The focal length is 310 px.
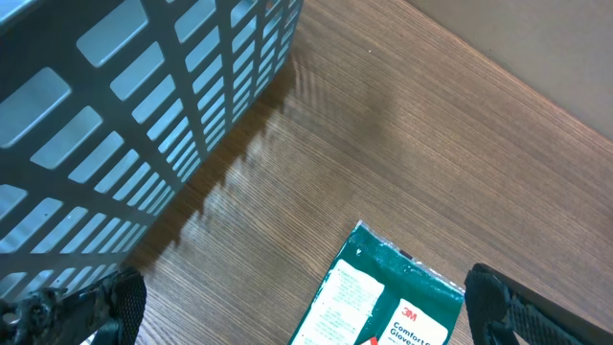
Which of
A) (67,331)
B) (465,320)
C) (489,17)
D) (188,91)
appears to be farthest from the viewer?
(489,17)

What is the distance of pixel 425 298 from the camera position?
1.031ft

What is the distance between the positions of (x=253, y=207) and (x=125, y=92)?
0.215m

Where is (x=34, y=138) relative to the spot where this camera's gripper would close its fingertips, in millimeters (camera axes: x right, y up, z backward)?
(-90, 45, -7)

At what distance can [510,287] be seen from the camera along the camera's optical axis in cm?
7.6

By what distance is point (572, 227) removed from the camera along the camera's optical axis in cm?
37.4

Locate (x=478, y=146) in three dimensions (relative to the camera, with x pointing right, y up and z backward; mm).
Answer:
(218, 35, -394)

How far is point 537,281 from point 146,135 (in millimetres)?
417

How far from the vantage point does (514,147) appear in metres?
0.400

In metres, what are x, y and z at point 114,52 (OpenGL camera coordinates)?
(-0.069, 0.044, -0.111)

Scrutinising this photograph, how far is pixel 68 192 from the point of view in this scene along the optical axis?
0.136 m

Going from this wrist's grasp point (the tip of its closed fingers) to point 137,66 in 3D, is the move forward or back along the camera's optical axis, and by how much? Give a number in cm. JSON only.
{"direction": "forward", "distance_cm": 3.1}

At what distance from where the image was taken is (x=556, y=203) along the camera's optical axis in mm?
382

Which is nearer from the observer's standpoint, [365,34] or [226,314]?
[226,314]

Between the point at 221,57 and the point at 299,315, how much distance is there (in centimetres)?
24.5

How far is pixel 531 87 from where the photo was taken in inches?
17.07

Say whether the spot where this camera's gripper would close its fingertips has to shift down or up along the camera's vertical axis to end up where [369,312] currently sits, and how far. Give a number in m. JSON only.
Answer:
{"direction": "down", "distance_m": 0.102}

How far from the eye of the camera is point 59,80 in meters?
0.098

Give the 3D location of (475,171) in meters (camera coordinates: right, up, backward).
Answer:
(0.208, 0.003, -0.382)

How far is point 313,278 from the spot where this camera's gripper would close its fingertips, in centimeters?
23.5

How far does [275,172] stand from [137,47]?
0.235 meters

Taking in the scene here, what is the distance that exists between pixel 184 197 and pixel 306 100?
18.2cm

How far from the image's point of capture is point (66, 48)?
94mm

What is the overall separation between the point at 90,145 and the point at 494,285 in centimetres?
15.5

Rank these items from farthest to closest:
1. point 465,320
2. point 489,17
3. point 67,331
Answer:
point 489,17 → point 465,320 → point 67,331

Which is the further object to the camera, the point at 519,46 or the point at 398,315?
the point at 519,46
